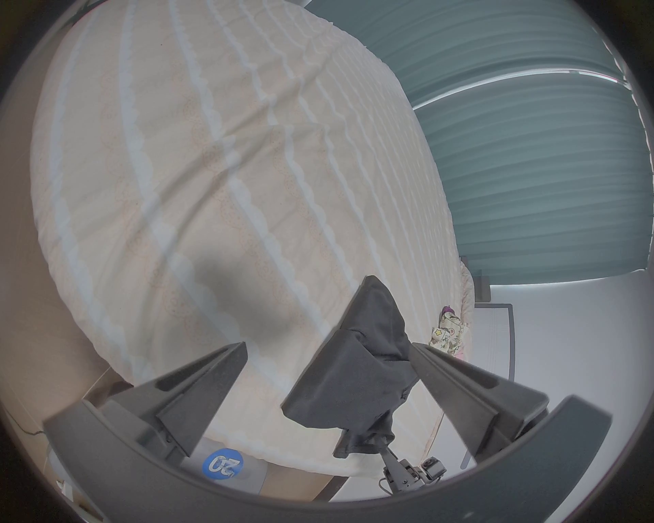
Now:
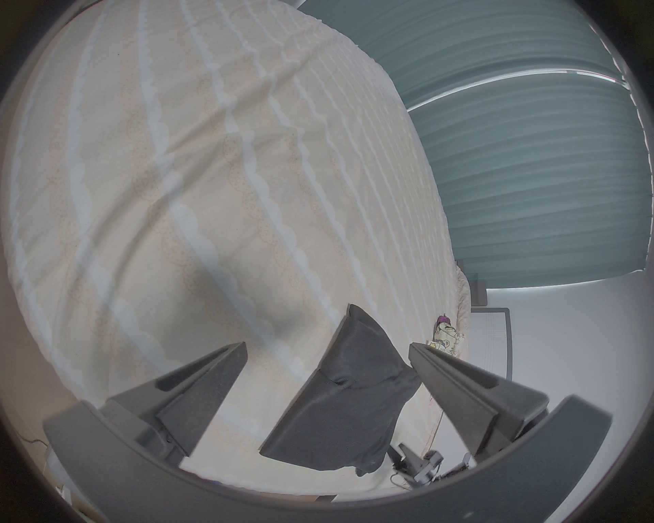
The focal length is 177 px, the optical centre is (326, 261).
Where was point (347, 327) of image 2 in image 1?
[363, 293]
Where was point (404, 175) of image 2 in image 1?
[411, 171]
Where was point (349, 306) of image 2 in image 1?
[366, 278]
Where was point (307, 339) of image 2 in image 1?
[333, 304]
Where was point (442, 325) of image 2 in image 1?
[448, 314]
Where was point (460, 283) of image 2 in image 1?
[464, 278]
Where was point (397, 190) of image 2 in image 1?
[405, 184]
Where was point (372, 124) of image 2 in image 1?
[382, 122]
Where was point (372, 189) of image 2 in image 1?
[384, 181]
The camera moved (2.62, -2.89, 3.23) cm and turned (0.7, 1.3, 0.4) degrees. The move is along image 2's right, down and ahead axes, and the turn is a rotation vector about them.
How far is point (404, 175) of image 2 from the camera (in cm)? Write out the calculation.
In image 1: (411, 171)
Lens distortion: too large to triangulate
Estimated depth ≈ 48.8 cm
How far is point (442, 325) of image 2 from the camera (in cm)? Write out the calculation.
In image 1: (448, 314)
Lens distortion: too large to triangulate
Estimated depth ≈ 58.2 cm
